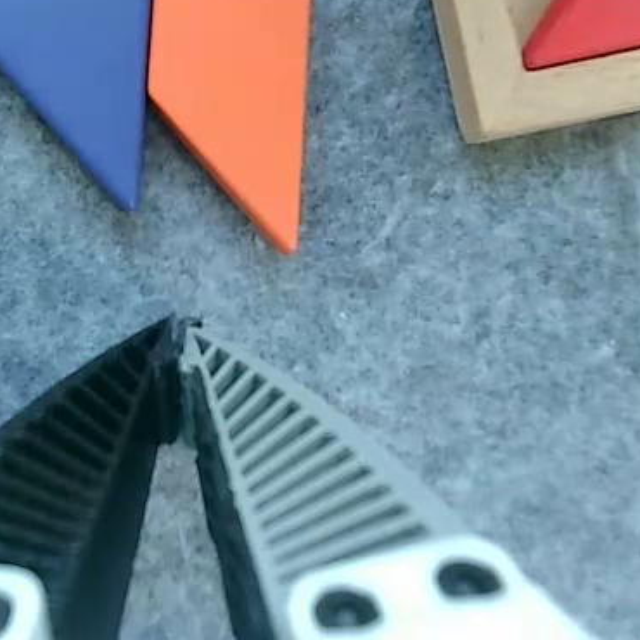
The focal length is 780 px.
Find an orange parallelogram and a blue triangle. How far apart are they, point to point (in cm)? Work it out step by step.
Orange parallelogram: pixel (232, 26), depth ≈ 12.2 cm
Blue triangle: pixel (71, 0), depth ≈ 12.0 cm
Offset across the image ≈ 2.5 cm
Depth offset = 12.2 − 12.0 = 0.2 cm
Straight-line distance = √(offset across the image² + depth offset²) = √(2.5² + 0.2²) = 2.5 cm
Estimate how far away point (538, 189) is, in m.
0.134
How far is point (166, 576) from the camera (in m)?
0.124
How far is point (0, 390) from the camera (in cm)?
12.6
